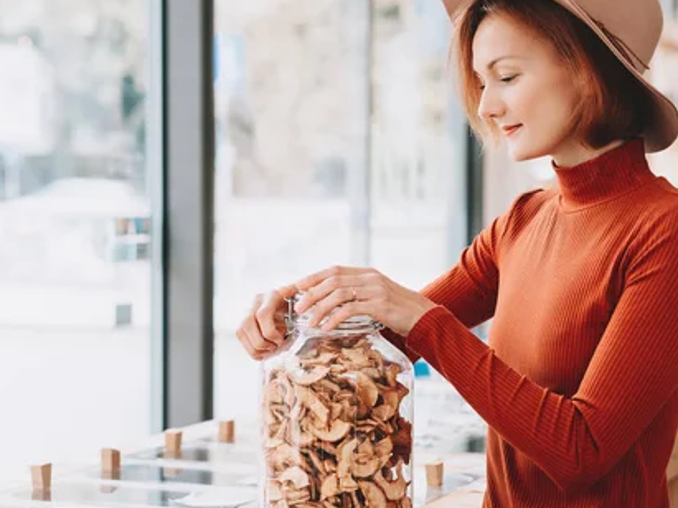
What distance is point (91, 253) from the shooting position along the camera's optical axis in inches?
149

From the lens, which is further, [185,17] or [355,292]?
[185,17]

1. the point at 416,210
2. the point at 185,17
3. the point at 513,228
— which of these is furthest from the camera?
the point at 416,210

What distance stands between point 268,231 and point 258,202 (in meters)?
0.12

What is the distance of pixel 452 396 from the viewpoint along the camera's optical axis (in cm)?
340

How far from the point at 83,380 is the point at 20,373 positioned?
12.8 inches

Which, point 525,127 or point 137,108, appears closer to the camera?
point 525,127

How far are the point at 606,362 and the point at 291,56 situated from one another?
3290 mm

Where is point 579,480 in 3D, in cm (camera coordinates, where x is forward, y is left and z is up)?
(167, -28, -27)

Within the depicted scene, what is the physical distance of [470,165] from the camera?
20.8ft

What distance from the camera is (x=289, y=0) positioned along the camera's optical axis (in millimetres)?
4807

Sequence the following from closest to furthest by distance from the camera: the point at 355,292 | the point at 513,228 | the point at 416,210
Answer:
the point at 355,292 → the point at 513,228 → the point at 416,210

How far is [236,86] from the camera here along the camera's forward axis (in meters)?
4.54

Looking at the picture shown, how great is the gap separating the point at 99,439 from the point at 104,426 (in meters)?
0.04

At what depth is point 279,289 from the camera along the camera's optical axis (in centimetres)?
186

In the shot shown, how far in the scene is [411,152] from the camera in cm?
577

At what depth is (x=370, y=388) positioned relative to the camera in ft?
5.59

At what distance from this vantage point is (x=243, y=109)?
4.58 m

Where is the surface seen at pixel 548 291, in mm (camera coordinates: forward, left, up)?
(1816, -265, -47)

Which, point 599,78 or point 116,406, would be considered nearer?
point 599,78

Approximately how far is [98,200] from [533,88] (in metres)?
2.21

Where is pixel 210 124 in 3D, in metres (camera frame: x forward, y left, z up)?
(3.82, 0.34, 0.34)

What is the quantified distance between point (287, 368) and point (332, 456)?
12 cm
